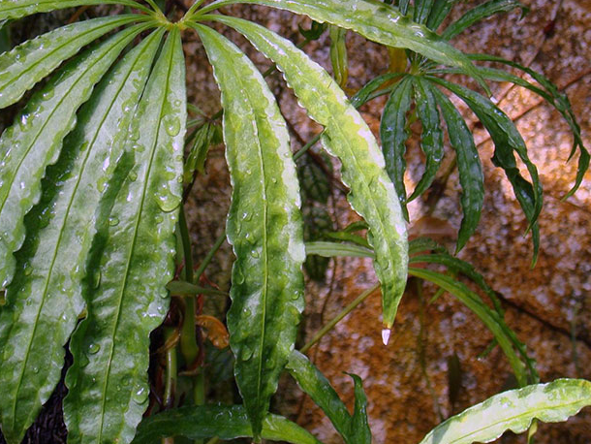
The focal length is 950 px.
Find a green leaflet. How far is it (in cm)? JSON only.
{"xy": [60, 250], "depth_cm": 30.6}
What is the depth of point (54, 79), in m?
0.333
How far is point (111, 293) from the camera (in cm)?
29.5
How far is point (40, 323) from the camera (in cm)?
29.8
